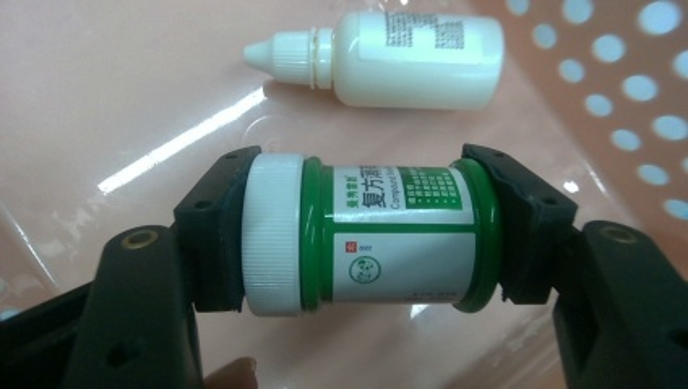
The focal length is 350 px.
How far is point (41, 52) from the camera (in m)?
0.13
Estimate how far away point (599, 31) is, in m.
0.10
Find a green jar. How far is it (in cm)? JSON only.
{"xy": [364, 234], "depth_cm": 6.9}
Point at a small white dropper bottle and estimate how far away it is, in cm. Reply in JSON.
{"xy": [395, 60], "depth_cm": 11.0}
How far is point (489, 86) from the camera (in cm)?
11.4
